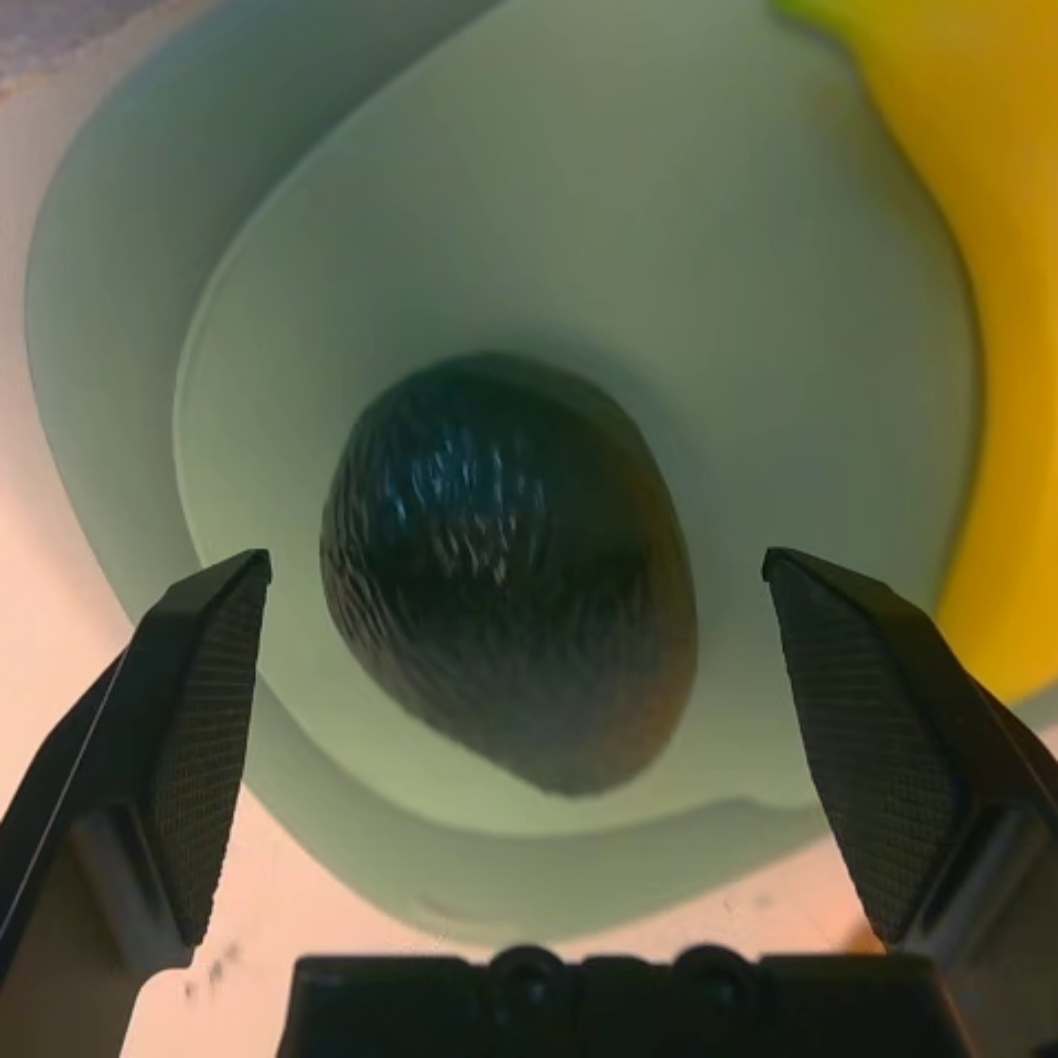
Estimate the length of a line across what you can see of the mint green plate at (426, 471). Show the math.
True size ≈ 17.6 cm
Edge pixels: (62, 471), (968, 471)
Size in pixels = 968 - 62 = 906 px
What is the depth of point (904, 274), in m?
0.158
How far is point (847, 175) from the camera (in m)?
0.152
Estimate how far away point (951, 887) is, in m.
0.079
